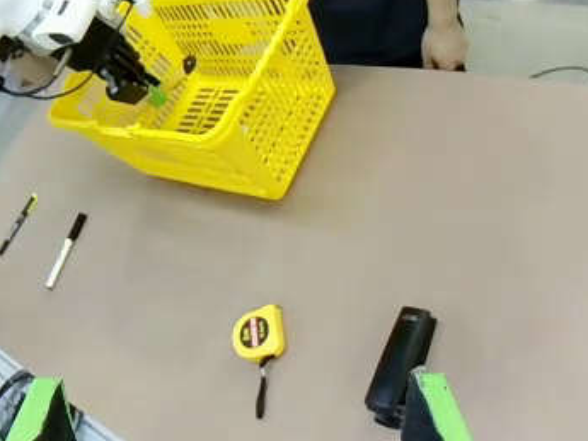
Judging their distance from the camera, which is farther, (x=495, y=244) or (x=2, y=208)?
(x=2, y=208)

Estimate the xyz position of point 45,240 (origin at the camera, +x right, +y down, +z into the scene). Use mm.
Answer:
(-425, 37, 1007)

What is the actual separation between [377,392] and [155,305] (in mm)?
373

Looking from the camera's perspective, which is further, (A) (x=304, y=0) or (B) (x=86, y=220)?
(B) (x=86, y=220)

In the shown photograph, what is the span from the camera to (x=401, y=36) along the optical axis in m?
1.00

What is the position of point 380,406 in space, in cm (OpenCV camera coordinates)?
(8.1, 16.8, 54.6)

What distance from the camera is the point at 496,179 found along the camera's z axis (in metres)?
0.66

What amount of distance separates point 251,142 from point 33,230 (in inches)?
21.49

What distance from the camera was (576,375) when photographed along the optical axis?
0.52 metres

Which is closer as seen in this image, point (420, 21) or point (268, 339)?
point (268, 339)

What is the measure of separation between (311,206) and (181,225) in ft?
0.67

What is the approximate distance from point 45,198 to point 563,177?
2.847 ft

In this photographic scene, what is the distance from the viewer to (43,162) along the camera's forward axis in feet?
3.74

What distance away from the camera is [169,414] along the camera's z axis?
717 mm

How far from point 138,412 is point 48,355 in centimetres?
22.3

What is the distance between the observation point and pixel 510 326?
0.58 metres

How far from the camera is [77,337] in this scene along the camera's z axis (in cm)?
85.6

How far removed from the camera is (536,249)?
2.000 feet

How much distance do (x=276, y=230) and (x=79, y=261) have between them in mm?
356

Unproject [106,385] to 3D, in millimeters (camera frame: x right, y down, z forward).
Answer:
(-246, 223, 786)

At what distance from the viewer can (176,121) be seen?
0.94m
